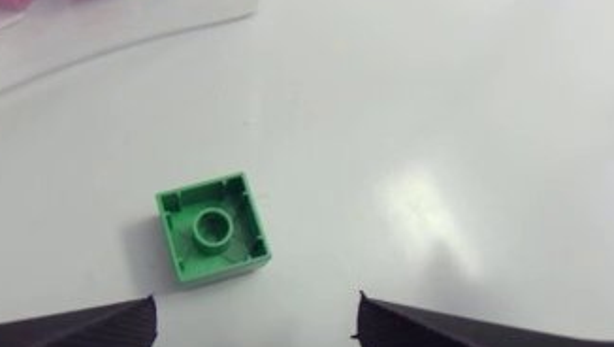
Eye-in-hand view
| the spot at <311, 87> or the spot at <136, 272> farther away | the spot at <311, 87> |
| the spot at <319, 110> or the spot at <266, 330> farther away | the spot at <319, 110> |
| the spot at <174, 257> or the spot at <532, 234> farther away | the spot at <532, 234> |
| the spot at <277, 123> camera range | 7.2 in |
| dist the spot at <311, 87> to the spot at <266, 330> | 4.2 in |
